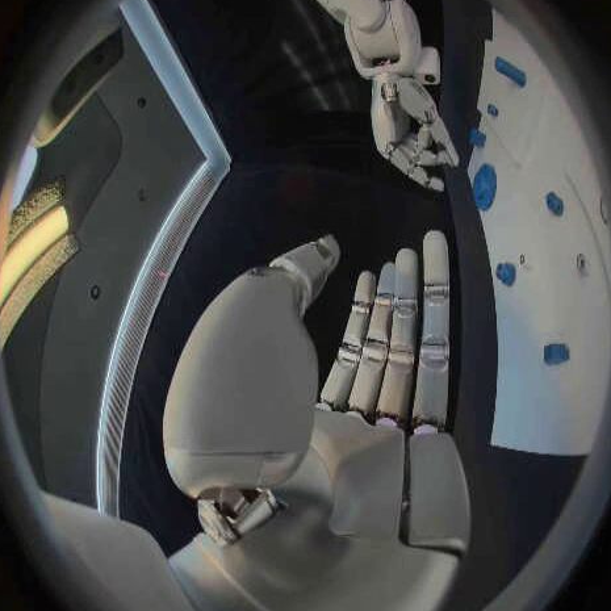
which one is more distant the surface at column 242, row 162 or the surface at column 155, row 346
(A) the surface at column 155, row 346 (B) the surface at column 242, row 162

B

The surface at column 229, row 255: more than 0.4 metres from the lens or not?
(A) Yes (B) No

A

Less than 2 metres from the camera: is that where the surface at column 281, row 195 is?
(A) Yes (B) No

A

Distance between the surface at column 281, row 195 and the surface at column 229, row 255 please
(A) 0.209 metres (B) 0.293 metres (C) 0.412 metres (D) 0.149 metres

C

